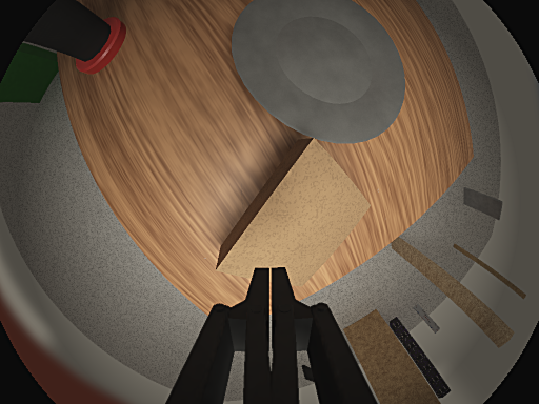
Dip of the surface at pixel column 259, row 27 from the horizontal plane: 21 deg
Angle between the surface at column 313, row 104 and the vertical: 71 deg
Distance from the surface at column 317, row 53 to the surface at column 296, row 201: 18 cm
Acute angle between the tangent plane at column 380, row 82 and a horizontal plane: 20 deg
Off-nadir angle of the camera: 19 deg
